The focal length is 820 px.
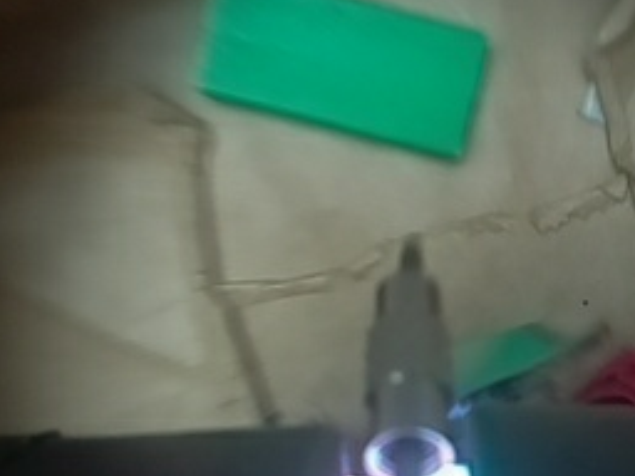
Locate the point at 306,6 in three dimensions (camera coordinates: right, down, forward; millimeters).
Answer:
(-3, -51, 177)

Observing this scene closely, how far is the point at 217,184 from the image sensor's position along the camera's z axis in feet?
0.642

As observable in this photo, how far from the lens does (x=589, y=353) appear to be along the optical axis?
0.646 ft

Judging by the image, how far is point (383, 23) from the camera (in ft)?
0.582

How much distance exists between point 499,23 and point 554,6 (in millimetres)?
14

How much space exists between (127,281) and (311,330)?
0.147ft

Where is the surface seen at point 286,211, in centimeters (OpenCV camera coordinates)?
(-0.8, -0.6, 19.6)

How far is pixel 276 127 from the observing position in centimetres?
19.5

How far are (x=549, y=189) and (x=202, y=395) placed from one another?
97mm

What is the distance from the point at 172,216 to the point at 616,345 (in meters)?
0.112

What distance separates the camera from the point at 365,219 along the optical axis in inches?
7.74

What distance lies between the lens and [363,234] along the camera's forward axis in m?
0.197

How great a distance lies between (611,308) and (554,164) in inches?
1.49

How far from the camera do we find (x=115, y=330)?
7.74 inches

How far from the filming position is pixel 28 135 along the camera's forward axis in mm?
193

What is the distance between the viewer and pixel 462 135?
180 mm

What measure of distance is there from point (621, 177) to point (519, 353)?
4.9 cm

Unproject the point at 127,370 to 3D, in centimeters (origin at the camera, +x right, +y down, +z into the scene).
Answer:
(-4.5, 3.1, 19.7)
